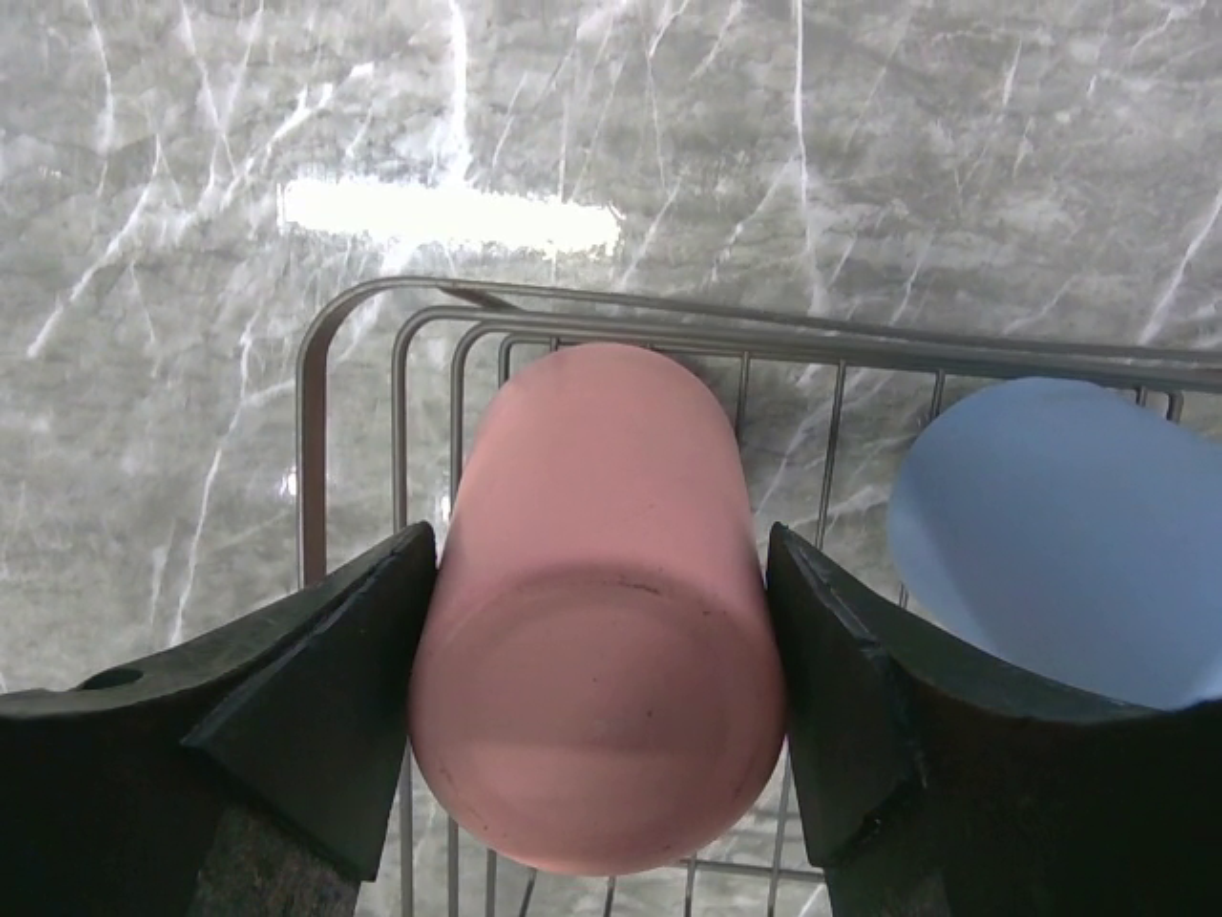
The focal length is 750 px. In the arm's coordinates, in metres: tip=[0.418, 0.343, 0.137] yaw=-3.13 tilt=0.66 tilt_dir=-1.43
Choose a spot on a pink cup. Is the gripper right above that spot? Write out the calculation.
Pink cup: at (600, 696)
Where the gripper would land: (599, 547)
Error right in the image ≈ 0.006 m
Error up in the image ≈ -0.010 m
Image right, in the arm's axes = (cos(yaw), sin(yaw)) = (cos(-3.13), sin(-3.13)) = (-1.000, -0.012)
Image up, in the arm's axes = (-sin(yaw), cos(yaw)) = (0.012, -1.000)
Move = error right · image right + error up · image up = 0.006 · (-1.000, -0.012) + (-0.010) · (0.012, -1.000) = (-0.006, 0.010) m
New position = tip + move = (0.418, 0.343) + (-0.006, 0.010) = (0.412, 0.353) m
Distance to move = √((-0.006)² + 0.010²) = 0.012 m
Lined up (within 0.02 m)? 0.012 < 0.02, so yes
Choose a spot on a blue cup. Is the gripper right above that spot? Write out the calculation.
Blue cup: at (1054, 514)
Where the gripper would land: (599, 547)
Error right in the image ≈ 0.095 m
Error up in the image ≈ 0.003 m
Image right, in the arm's axes = (cos(yaw), sin(yaw)) = (cos(-3.13), sin(-3.13)) = (-1.000, -0.012)
Image up, in the arm's axes = (-sin(yaw), cos(yaw)) = (0.012, -1.000)
Move = error right · image right + error up · image up = 0.095 · (-1.000, -0.012) + 0.003 · (0.012, -1.000) = (-0.095, -0.004) m
New position = tip + move = (0.418, 0.343) + (-0.095, -0.004) = (0.323, 0.339) m
Distance to move = √((-0.095)² + (-0.004)²) = 0.095 m
Lined up (within 0.02 m)? 0.095 ≥ 0.02, so no
